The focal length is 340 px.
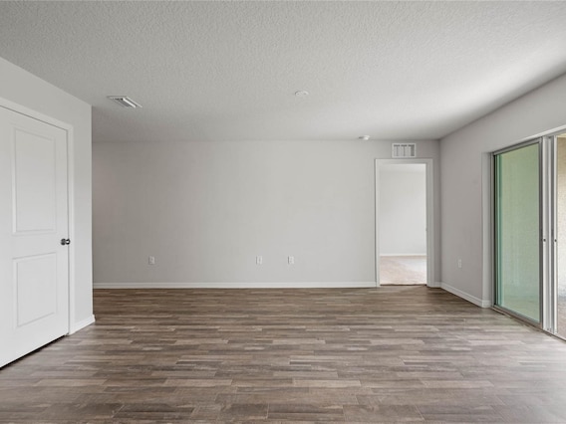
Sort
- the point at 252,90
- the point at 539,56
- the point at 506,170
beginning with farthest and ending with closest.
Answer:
1. the point at 506,170
2. the point at 252,90
3. the point at 539,56

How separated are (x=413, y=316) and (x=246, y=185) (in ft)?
11.0

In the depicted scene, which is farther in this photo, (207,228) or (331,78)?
(207,228)

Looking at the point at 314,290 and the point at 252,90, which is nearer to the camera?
the point at 252,90

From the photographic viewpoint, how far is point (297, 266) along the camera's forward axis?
19.6 ft

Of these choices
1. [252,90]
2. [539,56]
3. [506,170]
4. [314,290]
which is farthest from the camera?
[314,290]

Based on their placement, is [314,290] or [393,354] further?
[314,290]

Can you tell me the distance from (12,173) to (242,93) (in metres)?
2.20

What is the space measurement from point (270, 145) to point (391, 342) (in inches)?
151

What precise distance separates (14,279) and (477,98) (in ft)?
15.9

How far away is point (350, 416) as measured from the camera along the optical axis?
2.09 m

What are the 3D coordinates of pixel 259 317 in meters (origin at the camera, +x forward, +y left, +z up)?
(4.18, 0.28, -1.28)

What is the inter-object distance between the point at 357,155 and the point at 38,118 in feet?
14.9

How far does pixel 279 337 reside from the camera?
3.44 meters

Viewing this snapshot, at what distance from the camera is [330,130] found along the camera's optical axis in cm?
524

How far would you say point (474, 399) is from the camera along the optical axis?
7.42 ft

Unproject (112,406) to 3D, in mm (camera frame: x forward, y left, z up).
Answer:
(2228, 1101, -1256)

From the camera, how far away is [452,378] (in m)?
2.54

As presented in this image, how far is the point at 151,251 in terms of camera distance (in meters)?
6.04

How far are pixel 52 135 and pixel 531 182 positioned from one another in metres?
5.08

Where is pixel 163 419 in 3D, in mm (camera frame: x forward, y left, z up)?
(2079, 717, -1252)

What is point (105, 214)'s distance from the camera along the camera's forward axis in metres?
6.06

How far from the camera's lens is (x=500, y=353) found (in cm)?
300
